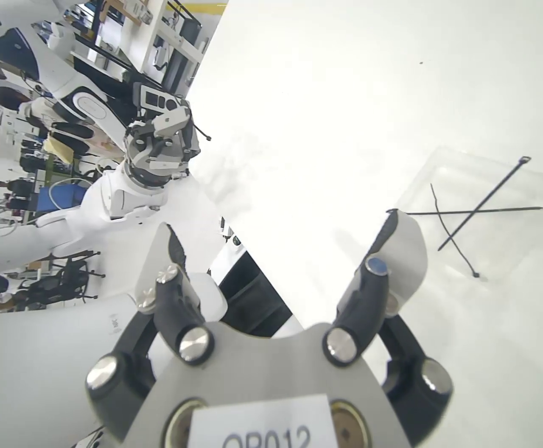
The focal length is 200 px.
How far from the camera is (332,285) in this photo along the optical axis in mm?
261

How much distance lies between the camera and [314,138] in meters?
0.30

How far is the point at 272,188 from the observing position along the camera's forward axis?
343 mm

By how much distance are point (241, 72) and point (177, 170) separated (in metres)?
0.29

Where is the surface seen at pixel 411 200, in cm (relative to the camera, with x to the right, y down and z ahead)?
(15.8, -1.5, 22.0)

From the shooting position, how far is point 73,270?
321.1cm

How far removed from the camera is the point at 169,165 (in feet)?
0.95

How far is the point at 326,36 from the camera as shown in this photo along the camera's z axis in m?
0.31

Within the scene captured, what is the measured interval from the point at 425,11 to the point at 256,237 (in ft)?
1.24

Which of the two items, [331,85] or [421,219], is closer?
[421,219]

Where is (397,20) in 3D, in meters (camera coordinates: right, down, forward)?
(0.160, -0.252, 0.247)

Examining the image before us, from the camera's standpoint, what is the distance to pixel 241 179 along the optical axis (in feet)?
1.29

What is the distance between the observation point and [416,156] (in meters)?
0.22

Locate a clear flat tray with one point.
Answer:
(420,177)

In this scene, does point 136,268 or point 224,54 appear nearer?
point 224,54

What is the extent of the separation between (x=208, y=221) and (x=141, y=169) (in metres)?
1.50

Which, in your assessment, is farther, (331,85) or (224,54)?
(224,54)

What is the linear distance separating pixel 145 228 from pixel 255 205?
2664mm
